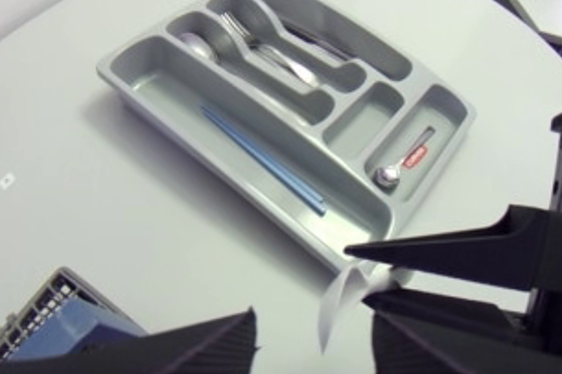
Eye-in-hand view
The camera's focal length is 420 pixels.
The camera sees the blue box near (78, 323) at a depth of 13.9 centimeters.
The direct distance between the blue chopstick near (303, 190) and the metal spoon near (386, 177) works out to 8.9 centimeters.
